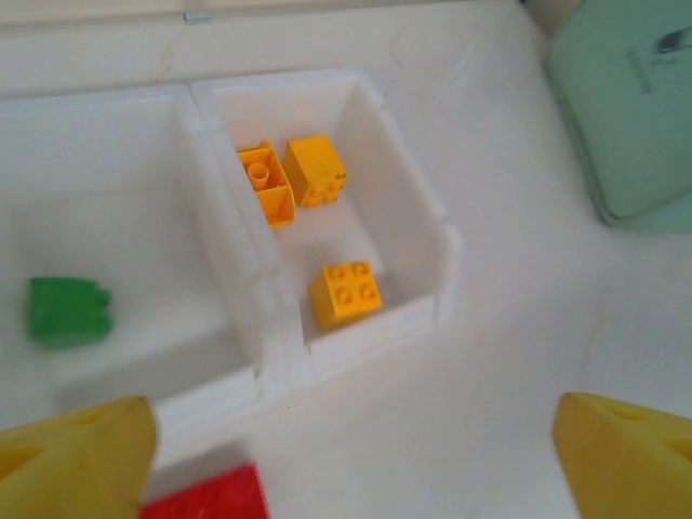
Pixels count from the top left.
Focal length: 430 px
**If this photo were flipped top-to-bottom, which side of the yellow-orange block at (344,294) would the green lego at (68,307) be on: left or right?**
Left.

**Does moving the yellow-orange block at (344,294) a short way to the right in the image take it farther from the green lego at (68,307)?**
Yes.

